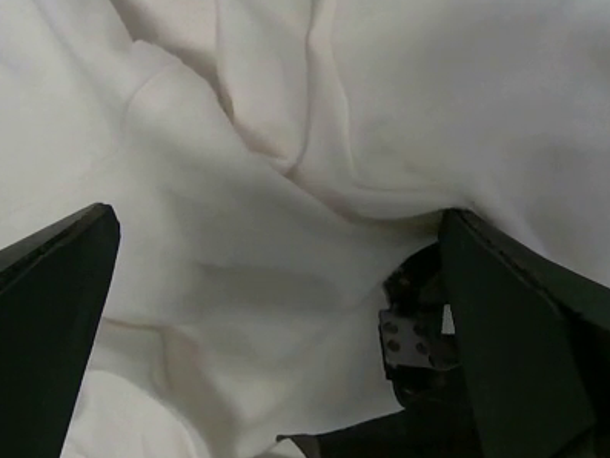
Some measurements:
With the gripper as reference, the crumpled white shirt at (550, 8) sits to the right.
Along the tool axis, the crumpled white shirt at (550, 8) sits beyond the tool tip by 42 millimetres.
